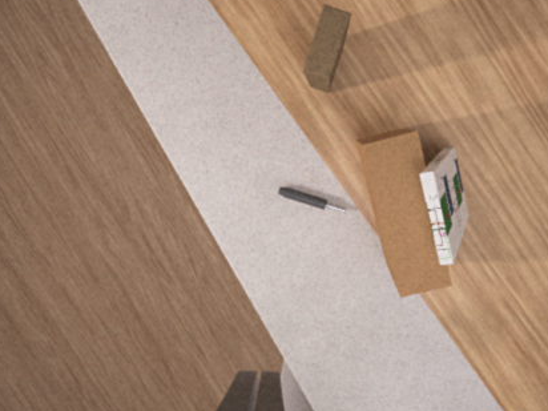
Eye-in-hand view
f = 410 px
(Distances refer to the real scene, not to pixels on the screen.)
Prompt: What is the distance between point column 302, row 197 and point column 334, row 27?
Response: 6.1 inches.

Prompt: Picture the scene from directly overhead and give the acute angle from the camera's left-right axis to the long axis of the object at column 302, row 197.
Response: 16 deg.

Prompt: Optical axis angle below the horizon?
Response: 76 deg.

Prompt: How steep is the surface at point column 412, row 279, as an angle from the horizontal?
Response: 0 deg.

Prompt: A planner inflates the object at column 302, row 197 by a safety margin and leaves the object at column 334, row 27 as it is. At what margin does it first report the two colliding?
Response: 3.3 inches.

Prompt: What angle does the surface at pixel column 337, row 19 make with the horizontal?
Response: 0 deg.

